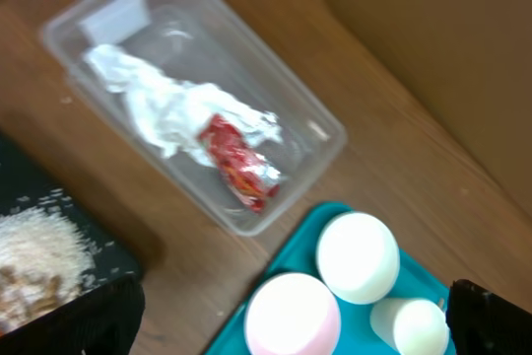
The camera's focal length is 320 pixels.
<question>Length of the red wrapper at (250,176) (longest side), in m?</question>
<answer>0.124</answer>
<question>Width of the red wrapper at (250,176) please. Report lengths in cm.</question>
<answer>5.1</answer>
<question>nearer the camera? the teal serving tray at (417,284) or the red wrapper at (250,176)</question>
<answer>red wrapper</answer>
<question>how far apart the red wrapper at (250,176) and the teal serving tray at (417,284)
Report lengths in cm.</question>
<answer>31.1</answer>
